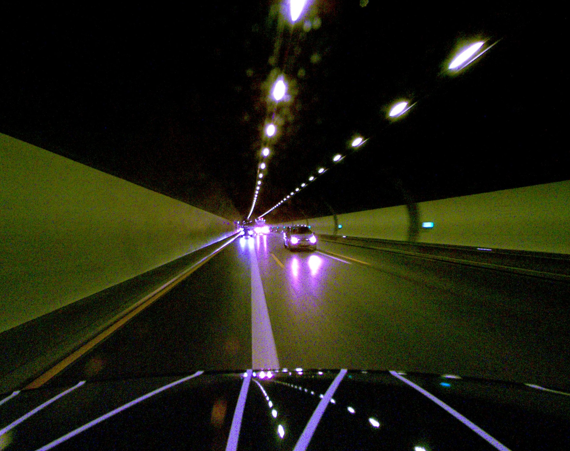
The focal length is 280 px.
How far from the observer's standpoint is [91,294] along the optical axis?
5.83 metres

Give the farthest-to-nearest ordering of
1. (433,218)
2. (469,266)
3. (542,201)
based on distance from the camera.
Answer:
1. (433,218)
2. (542,201)
3. (469,266)

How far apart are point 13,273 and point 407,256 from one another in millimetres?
13573

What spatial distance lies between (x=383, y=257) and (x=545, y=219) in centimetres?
702

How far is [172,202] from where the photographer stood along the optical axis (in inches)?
509

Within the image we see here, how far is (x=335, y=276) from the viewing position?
873 centimetres

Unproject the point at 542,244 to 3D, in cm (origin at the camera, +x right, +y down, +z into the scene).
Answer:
(1107, 83, 1373)

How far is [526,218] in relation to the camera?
14.6 m

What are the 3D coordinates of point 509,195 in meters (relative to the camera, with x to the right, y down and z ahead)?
(10.82, -1.46, 15.26)

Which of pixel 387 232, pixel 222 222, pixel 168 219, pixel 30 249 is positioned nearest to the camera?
pixel 30 249

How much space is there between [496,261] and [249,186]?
30711 millimetres

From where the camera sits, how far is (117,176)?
733cm

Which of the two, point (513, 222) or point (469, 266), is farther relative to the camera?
point (513, 222)

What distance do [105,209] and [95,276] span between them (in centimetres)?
188

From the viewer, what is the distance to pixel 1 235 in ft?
12.8

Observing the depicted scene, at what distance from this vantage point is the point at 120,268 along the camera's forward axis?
293 inches

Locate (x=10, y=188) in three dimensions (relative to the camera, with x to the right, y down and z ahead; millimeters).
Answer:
(-4496, -614, 4031)

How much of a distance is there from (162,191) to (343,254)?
30.9 feet

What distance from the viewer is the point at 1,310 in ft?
12.0

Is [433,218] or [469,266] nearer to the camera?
[469,266]

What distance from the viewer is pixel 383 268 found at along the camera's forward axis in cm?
1023

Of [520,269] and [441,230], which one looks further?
[441,230]

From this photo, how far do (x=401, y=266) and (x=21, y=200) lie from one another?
1085 centimetres
